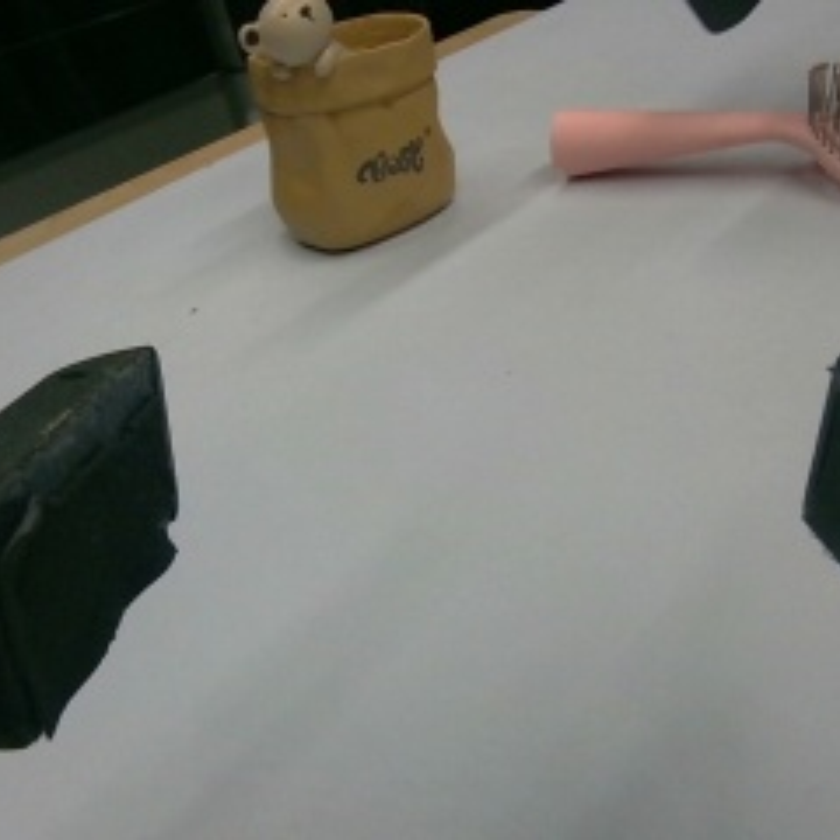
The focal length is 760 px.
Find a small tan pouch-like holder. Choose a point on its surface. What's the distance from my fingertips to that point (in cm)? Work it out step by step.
Where the fingertips would meet: pixel (508, 433), depth ≈ 11.2 cm
Small tan pouch-like holder: pixel (362, 148), depth ≈ 30.8 cm
Forward = object depth - fingertip depth = 30.8 - 11.2 = 19.6 cm
Right of the fingertips ≈ -4.2 cm
Down from the fingertips ≈ -11.2 cm
Total distance = √(forward² + right² + down²) = √(19.6² + (-4.2)² + (-11.2)²) = 23.0 cm
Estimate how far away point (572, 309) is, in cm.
27.3
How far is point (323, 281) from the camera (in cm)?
32.0
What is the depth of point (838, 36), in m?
0.452
